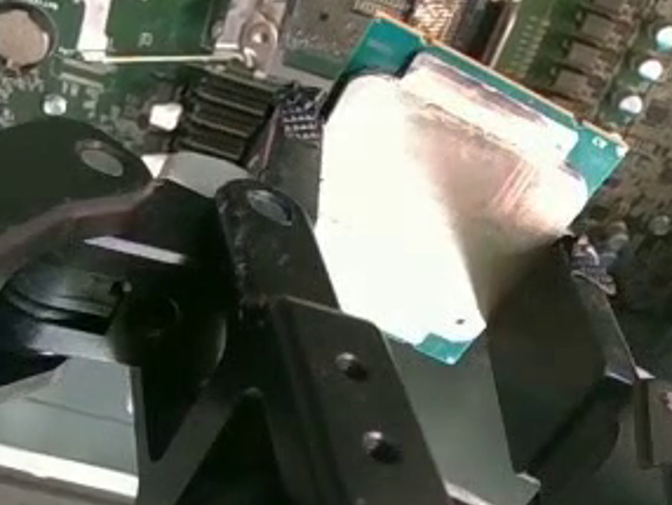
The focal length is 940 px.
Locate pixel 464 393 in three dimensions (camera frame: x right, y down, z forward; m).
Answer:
(0.044, 0.048, 0.316)

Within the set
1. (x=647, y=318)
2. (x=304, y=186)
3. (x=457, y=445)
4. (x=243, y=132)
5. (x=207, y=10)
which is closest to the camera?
(x=304, y=186)

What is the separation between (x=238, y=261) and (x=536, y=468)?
0.055m

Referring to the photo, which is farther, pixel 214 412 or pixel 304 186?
pixel 304 186

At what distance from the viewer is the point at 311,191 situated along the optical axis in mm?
128

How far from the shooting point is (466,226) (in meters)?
0.147

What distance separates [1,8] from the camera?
313 millimetres

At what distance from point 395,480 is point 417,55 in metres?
0.075

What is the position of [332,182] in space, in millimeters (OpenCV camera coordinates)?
(0, -11, 144)

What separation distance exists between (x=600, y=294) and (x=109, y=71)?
0.766 feet

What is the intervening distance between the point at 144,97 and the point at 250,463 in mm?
264

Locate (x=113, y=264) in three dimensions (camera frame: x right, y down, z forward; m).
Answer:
(-0.024, 0.001, 0.104)

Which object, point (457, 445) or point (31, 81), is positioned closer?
point (457, 445)

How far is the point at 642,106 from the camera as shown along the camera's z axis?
318 millimetres

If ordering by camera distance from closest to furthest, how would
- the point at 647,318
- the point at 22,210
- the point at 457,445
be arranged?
the point at 22,210 < the point at 457,445 < the point at 647,318

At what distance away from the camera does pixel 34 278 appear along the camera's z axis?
102 millimetres

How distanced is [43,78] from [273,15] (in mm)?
87

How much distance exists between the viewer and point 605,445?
0.116m

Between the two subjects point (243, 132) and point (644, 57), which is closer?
point (644, 57)

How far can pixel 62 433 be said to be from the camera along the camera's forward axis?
0.782 ft

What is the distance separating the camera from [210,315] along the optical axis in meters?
0.108

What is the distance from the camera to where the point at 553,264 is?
147 millimetres

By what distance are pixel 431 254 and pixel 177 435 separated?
0.062m
